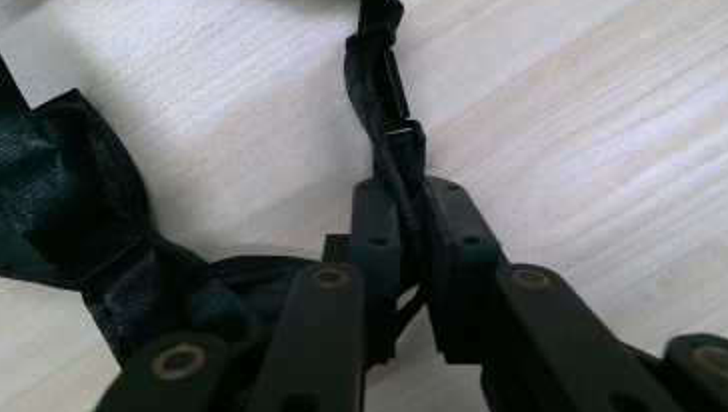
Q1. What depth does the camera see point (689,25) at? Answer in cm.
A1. About 11.1 centimeters.

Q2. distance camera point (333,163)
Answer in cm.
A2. The depth is 11.3 centimeters.

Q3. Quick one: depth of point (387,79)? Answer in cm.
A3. The camera is 9.5 centimeters from point (387,79).

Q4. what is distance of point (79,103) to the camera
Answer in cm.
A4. 10.6 centimeters.

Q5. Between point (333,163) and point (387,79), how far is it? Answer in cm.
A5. I get 2.8 centimeters.

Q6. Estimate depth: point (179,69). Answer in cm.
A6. Roughly 11.2 centimeters.

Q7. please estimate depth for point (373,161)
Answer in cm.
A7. Estimated at 10.8 centimeters.

